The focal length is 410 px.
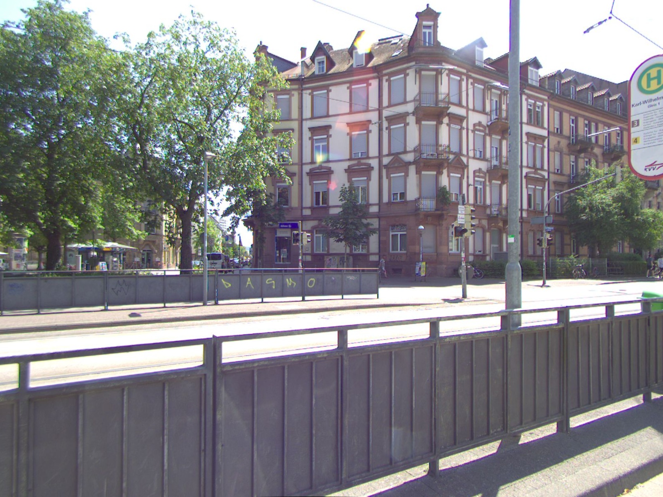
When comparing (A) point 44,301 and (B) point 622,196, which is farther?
(B) point 622,196

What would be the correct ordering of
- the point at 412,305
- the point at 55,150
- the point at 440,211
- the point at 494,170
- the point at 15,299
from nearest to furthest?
1. the point at 15,299
2. the point at 412,305
3. the point at 55,150
4. the point at 440,211
5. the point at 494,170

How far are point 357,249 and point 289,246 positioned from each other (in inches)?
226

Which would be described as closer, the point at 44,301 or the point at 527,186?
the point at 44,301

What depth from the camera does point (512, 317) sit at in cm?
1008

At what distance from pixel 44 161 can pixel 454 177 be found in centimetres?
2632

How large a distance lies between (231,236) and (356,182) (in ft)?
35.4

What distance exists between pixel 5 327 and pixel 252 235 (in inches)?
1115

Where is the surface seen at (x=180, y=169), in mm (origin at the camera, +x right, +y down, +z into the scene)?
(-7649, -3821, 20224)

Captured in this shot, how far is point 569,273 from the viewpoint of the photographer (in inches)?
1252

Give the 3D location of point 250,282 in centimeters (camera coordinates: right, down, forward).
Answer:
(-243, 99, 1213)

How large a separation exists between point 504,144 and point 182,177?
1961 centimetres

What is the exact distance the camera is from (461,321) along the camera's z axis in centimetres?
934

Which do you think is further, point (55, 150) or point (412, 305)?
point (55, 150)

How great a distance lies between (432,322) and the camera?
29.9ft

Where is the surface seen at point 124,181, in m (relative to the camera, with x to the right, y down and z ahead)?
(-8.88, -2.75, 17.07)

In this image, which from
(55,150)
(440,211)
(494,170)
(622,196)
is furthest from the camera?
(622,196)

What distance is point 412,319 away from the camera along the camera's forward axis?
31.4 ft

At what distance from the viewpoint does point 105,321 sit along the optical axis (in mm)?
8312

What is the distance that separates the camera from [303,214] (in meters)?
34.0

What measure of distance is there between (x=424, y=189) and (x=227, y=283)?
2205 centimetres

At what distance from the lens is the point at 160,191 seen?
16842 millimetres

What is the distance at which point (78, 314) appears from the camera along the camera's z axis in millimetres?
8707
